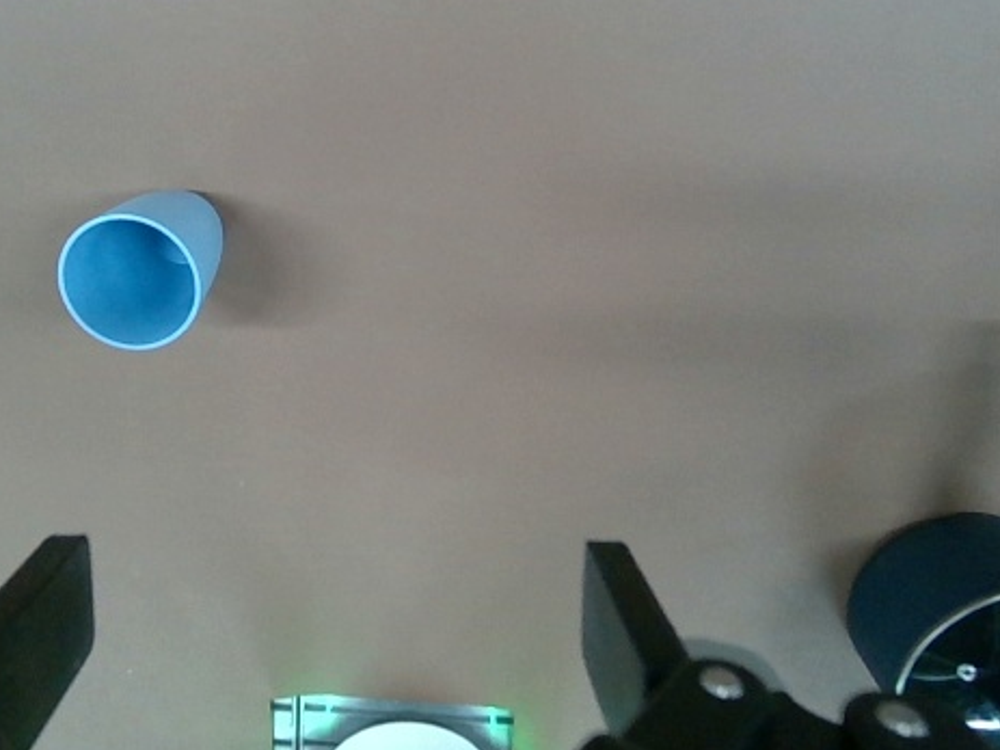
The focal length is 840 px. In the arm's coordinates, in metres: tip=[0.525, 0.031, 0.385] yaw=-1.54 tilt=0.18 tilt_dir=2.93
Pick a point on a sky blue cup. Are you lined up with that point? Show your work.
Sky blue cup: at (139, 269)
Going straight down, the gripper lands at: (402, 175)
Error right in the picture ≈ -0.164 m
Error up in the picture ≈ -0.051 m
Picture right, in the arm's axes = (cos(yaw), sin(yaw)) = (cos(-1.54), sin(-1.54)) = (0.031, -1.000)
Picture up, in the arm's axes = (-sin(yaw), cos(yaw)) = (1.000, 0.031)
Move = error right * picture right + error up * picture up = -0.164 * (0.031, -1.000) + (-0.051) * (1.000, 0.031) = (-0.056, 0.162) m
Target = tip + move = (0.525, 0.031) + (-0.056, 0.162) = (0.469, 0.193) m
Distance to move = sqrt((-0.056)^2 + 0.162^2) = 0.171 m
Lined up (within 0.02 m)? 0.171 >= 0.02, so no
